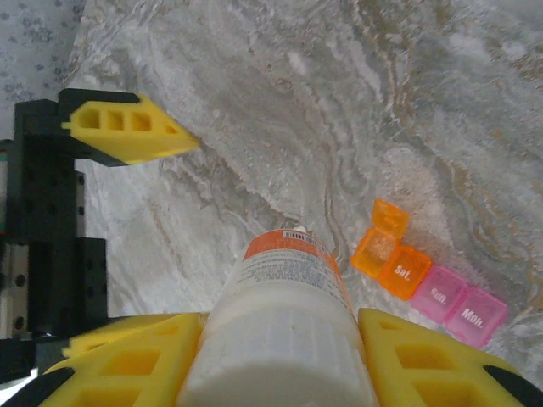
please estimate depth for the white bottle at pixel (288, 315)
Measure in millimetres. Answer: approx. 68 millimetres
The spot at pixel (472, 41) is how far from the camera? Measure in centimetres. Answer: approx. 26.8 centimetres
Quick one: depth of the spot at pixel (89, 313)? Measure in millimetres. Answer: approx. 180 millimetres
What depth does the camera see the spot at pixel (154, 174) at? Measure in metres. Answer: approx. 0.449 metres
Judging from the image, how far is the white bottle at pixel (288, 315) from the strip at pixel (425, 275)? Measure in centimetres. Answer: approx. 22.6 centimetres
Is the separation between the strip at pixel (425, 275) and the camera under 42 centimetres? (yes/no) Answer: yes
